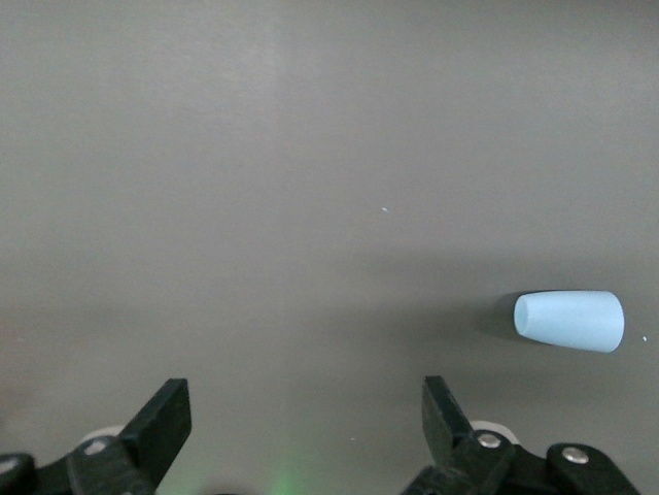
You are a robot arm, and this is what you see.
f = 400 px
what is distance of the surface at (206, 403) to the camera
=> It's about 59.0 centimetres away.
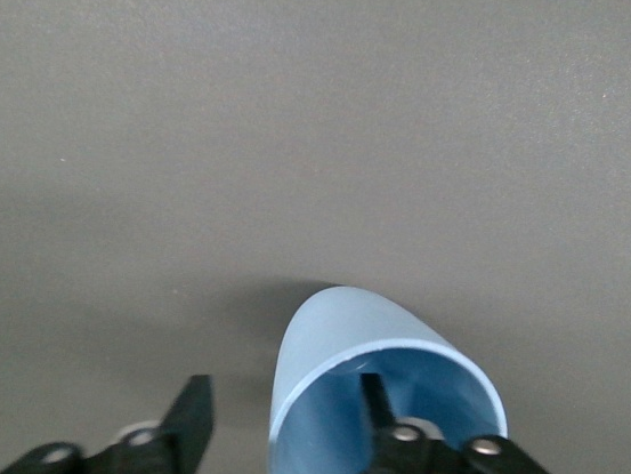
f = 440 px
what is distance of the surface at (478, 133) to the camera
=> It's about 22.6 centimetres away.
